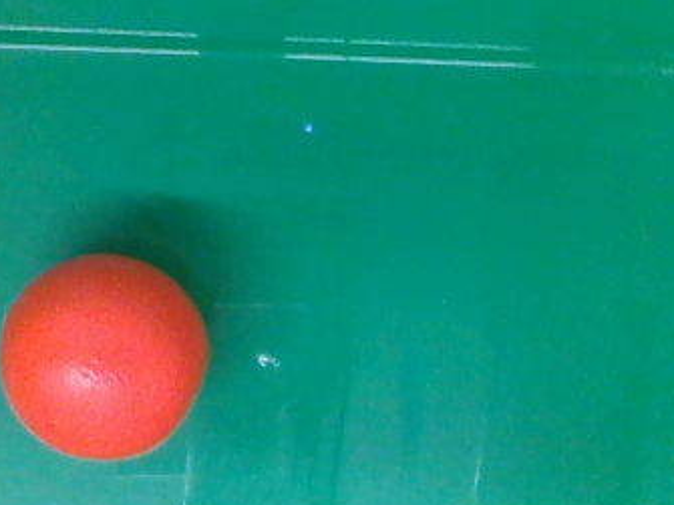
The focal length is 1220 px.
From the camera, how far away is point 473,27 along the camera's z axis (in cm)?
43.3

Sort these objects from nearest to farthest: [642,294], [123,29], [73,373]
1. [73,373]
2. [123,29]
3. [642,294]

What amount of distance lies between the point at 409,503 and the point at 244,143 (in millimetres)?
155

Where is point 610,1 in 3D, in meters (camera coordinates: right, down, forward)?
(0.085, -0.078, 0.387)

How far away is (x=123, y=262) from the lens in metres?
0.427

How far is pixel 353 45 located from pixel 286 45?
25mm

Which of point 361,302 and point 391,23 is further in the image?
point 361,302

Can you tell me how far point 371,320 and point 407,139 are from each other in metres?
0.071

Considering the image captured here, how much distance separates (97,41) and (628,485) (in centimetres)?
26.8

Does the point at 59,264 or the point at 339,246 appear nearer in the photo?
the point at 59,264

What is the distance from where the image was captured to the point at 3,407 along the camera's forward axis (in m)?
0.470

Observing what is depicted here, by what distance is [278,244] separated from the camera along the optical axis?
471 mm

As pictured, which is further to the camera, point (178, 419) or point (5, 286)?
point (5, 286)

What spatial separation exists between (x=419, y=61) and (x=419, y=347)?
0.361 ft

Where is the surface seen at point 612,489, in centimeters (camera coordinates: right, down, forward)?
(10.8, 9.3, 49.0)

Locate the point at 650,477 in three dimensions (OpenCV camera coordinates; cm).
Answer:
(12.3, 8.8, 49.1)

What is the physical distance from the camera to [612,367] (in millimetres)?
486

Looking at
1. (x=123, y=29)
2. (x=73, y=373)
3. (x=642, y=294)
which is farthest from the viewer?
(x=642, y=294)

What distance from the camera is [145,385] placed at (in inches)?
16.09

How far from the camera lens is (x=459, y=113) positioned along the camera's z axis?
47.0cm

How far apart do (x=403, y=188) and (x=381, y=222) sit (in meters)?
0.016

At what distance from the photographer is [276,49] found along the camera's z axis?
18.17 inches

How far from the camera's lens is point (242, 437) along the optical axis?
47.8cm
